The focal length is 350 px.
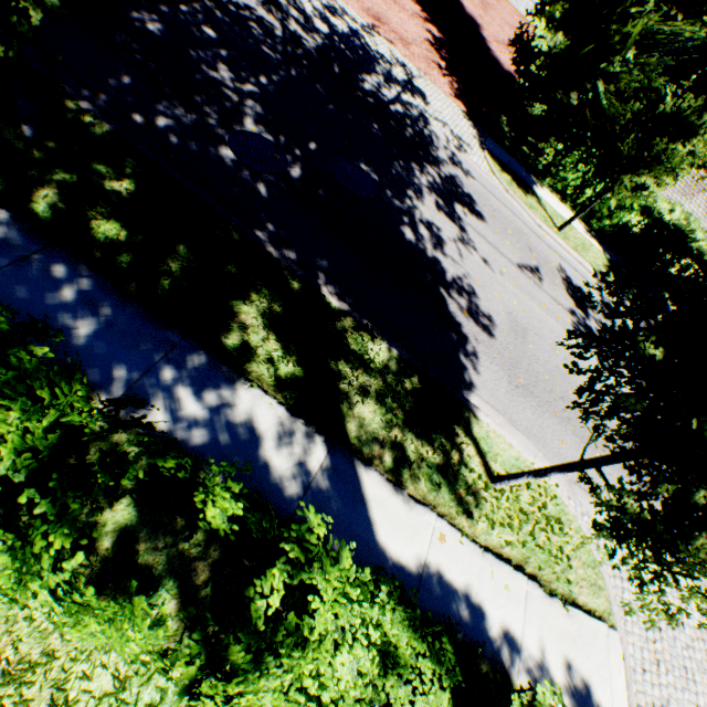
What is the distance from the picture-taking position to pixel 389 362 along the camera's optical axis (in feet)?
18.6

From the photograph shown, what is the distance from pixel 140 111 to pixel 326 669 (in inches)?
302

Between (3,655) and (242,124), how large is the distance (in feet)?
26.0

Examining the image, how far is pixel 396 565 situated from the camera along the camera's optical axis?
4227mm

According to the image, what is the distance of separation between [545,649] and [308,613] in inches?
154

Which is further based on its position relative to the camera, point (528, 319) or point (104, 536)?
point (528, 319)

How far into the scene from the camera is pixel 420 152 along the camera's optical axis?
10070 millimetres

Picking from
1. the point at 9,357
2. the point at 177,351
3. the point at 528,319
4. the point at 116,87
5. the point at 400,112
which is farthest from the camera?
the point at 400,112

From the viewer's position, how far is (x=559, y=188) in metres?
13.6

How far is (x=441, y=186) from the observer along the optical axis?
9750 millimetres

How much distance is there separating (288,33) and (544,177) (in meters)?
10.3

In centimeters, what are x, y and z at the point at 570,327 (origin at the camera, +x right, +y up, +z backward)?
(587, 70, -956)

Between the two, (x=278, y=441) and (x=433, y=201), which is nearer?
(x=278, y=441)

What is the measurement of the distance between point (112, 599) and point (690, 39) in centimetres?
3637

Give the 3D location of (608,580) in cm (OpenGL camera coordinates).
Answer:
(416, -371, -577)

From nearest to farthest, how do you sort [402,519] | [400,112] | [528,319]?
[402,519]
[528,319]
[400,112]

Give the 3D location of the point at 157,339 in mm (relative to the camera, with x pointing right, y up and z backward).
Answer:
(-2275, 160, -4102)

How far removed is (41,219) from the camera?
13.4ft

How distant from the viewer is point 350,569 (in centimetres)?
266

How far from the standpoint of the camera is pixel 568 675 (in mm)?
4641

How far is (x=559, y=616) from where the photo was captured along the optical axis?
4992mm

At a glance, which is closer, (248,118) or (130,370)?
(130,370)

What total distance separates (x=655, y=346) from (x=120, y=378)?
5022 millimetres
